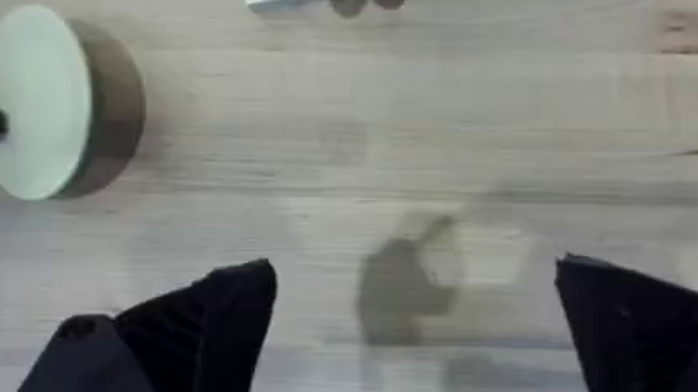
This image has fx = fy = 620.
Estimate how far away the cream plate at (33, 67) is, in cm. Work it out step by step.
True span ≈ 12.0 cm
Opposite edges: (33, 5), (33, 199)
Apparent span = 199 - 5 = 194 px
Depth = focal length · true span / apparent span = 620 · 12.0 / 194 = 38.4 cm
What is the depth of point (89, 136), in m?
0.37
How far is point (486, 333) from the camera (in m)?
0.38
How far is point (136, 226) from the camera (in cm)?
39.2
